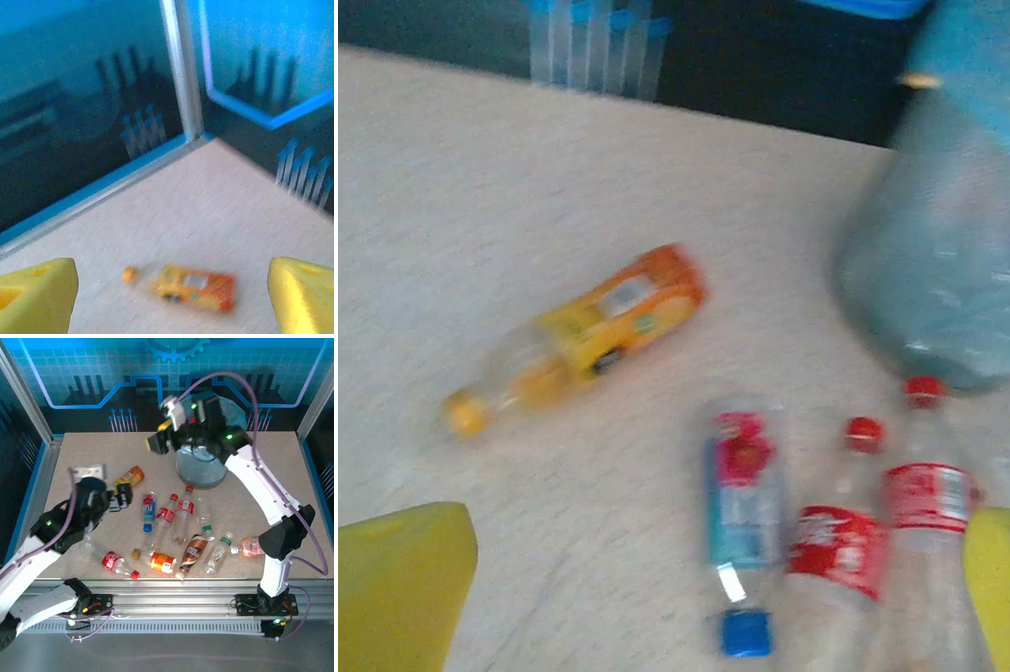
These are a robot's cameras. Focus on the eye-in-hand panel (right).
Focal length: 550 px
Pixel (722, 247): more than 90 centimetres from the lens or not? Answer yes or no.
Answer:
no
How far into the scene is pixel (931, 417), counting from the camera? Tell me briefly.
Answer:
About 41.9 centimetres from the camera.
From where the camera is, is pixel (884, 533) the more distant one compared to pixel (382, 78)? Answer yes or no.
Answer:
no
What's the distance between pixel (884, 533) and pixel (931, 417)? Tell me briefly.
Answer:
Best guess: 11.9 centimetres.
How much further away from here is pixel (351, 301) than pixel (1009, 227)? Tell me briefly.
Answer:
Around 9.7 centimetres, I think.
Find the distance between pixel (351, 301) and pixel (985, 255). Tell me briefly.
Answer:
I get 45.6 centimetres.
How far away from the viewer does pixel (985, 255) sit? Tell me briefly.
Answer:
About 34.8 centimetres.
